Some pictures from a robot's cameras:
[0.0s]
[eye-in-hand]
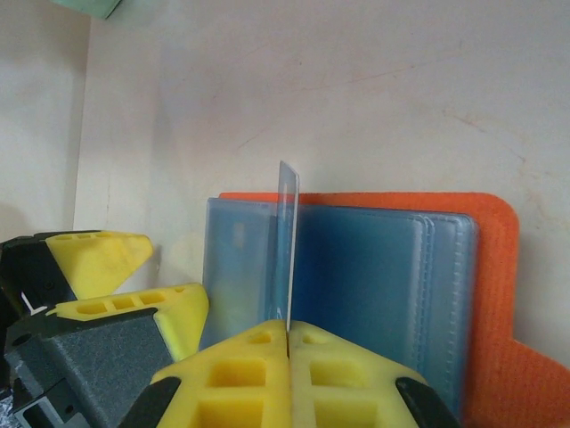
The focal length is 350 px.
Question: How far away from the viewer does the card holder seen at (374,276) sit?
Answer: 102 mm.

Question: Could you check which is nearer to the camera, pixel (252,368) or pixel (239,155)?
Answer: Pixel (252,368).

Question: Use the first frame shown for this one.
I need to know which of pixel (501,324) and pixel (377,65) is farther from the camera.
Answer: Pixel (377,65).

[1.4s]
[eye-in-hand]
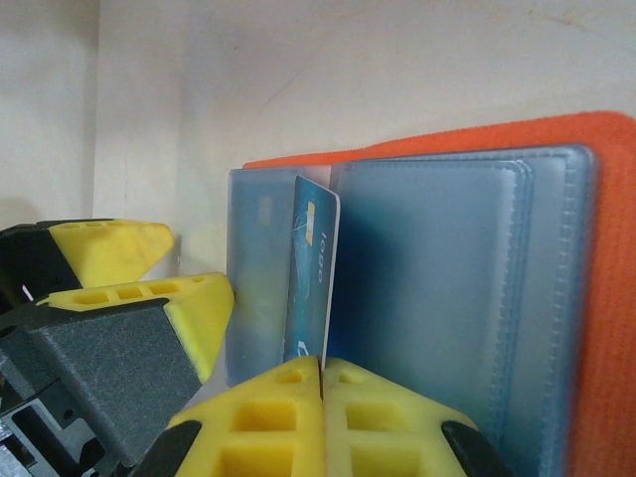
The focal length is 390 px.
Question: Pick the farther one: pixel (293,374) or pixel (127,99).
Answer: Pixel (127,99).

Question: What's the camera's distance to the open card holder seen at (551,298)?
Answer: 66 mm.

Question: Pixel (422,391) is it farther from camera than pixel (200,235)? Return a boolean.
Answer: False

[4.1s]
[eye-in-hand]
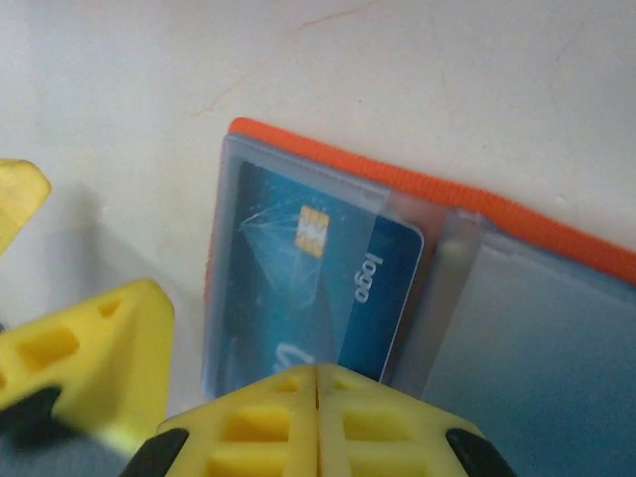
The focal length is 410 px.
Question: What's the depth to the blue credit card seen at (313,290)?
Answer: 107 mm.

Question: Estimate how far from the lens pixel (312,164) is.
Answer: 103 mm.

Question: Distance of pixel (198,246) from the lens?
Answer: 144 mm.

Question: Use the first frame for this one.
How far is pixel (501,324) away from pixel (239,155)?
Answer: 136 mm.

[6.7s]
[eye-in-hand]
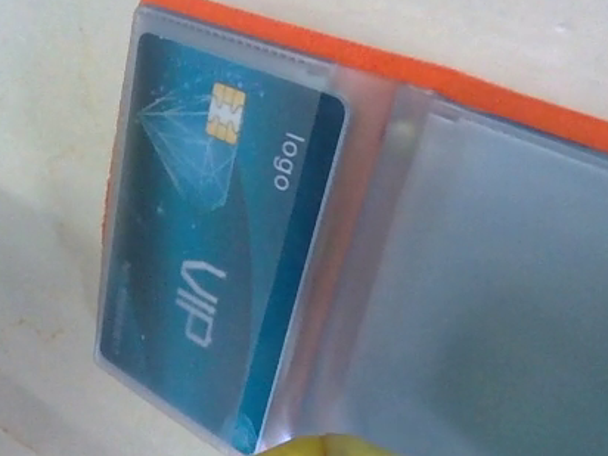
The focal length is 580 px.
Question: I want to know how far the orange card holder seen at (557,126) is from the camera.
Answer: 98 mm.

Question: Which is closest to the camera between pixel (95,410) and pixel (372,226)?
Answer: Pixel (372,226).

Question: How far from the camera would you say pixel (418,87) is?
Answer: 106 mm.

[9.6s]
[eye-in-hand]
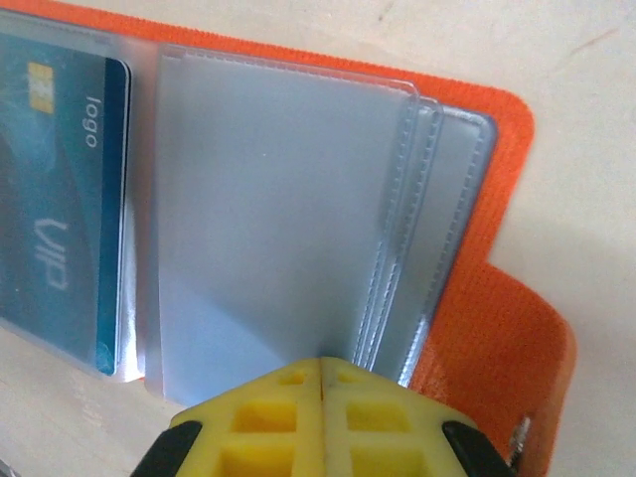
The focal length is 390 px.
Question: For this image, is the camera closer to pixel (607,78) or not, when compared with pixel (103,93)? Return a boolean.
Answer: True

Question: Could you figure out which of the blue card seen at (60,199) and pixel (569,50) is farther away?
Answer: The blue card seen at (60,199).

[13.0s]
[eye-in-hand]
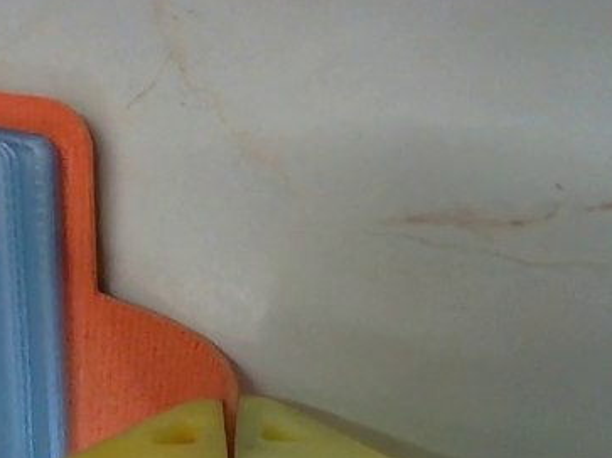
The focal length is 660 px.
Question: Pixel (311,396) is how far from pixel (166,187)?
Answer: 37 mm.

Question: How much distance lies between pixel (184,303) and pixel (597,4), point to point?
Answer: 66 mm.

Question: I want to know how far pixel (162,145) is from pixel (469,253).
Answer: 44 mm.

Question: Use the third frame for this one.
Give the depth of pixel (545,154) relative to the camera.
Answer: 75 mm.

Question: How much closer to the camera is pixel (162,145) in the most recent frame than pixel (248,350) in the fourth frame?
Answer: 37 mm.

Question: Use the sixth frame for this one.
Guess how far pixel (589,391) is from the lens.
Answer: 84 mm.

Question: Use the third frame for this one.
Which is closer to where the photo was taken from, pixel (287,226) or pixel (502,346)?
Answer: Pixel (502,346).

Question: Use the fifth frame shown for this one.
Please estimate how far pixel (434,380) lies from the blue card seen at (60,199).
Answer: 99 mm.

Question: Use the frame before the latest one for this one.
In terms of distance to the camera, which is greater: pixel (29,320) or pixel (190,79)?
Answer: Pixel (29,320).

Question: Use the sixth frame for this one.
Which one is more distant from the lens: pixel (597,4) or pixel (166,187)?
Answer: Pixel (166,187).

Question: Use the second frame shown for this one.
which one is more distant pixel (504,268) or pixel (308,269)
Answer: Pixel (308,269).

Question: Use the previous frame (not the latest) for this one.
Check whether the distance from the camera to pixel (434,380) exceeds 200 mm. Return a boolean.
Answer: False

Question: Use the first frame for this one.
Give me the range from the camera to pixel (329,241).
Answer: 117 mm.

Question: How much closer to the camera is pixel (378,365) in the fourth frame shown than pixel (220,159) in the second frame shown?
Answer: 83 mm.

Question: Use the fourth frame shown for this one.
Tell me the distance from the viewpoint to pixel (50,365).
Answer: 190 mm.

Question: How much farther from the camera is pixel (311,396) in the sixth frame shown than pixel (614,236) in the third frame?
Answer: 25 mm.

